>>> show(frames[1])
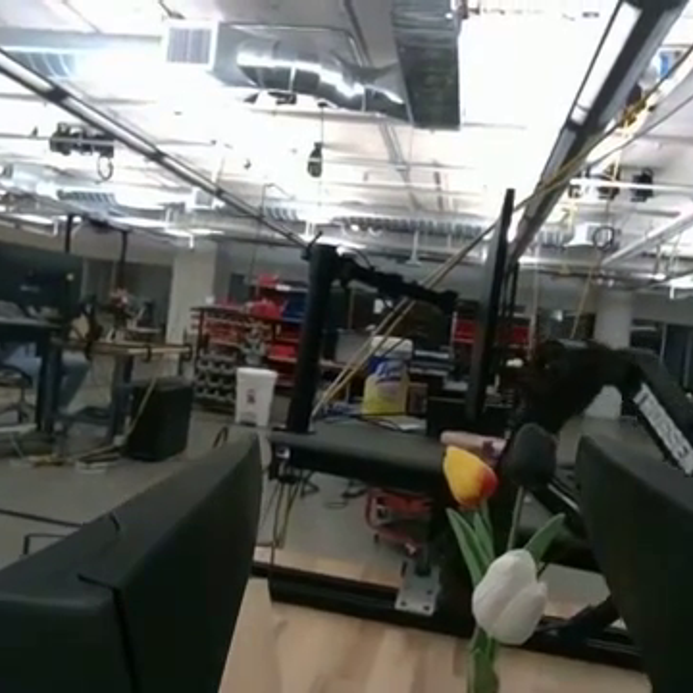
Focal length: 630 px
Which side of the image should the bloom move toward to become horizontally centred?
Left.
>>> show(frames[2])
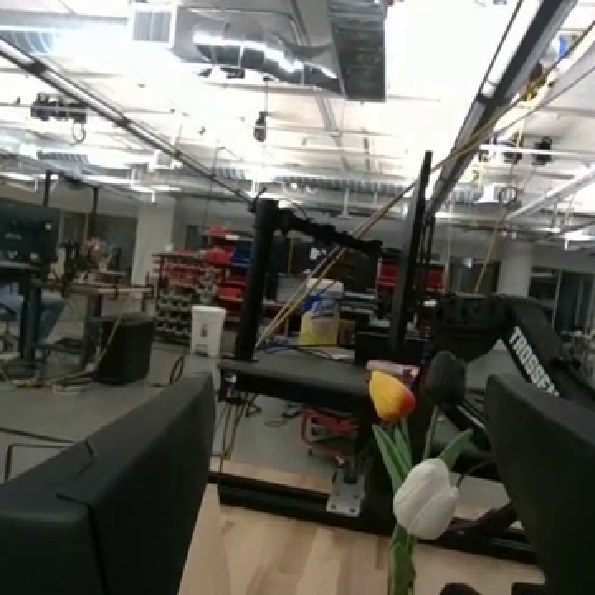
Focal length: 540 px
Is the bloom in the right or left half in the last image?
Right.
